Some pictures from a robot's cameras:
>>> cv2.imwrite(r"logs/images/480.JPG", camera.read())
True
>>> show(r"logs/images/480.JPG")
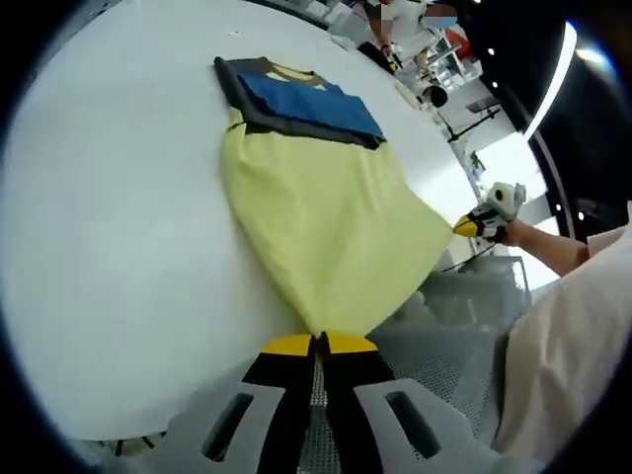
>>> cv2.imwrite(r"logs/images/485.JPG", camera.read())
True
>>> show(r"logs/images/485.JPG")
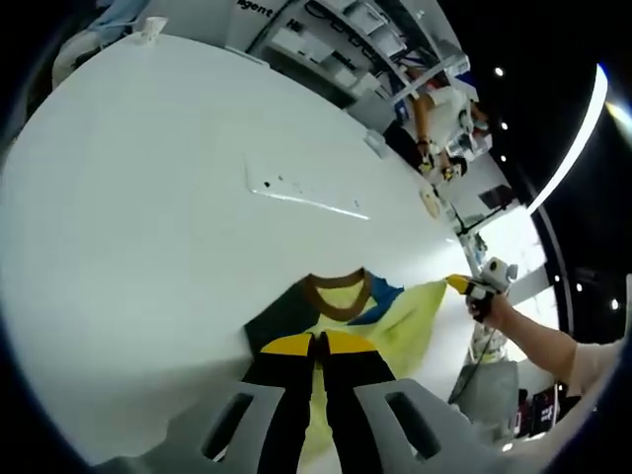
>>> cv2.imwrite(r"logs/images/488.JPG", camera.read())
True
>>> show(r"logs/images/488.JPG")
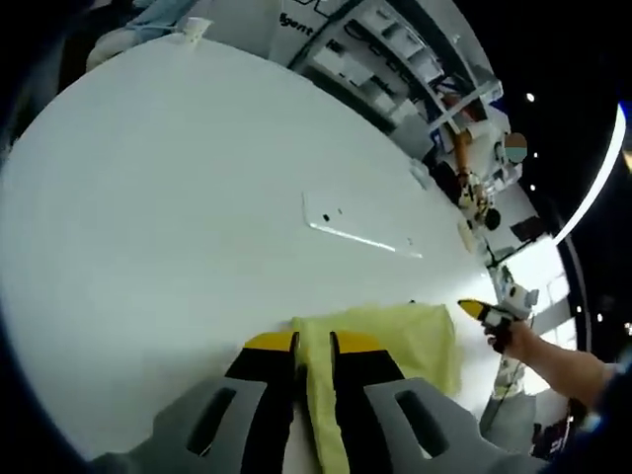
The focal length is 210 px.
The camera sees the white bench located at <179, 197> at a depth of 154 mm.
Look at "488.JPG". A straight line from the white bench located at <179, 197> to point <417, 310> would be 340 mm long.
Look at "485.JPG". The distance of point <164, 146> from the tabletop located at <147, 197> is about 85 mm.
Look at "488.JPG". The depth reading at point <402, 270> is 336 mm.
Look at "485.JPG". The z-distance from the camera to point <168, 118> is 214 mm.
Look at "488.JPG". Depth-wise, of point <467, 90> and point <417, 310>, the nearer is point <417, 310>.
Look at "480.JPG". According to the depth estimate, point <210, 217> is 154 mm from the camera.
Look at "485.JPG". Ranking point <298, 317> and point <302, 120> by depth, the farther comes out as point <302, 120>.
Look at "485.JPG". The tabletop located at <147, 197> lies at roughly 164 mm from the camera.
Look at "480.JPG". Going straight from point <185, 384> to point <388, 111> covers 775 mm.
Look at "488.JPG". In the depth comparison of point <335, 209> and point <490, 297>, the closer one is point <335, 209>.
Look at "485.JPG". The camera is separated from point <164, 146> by 198 mm.
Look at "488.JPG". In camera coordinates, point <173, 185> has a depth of 154 mm.
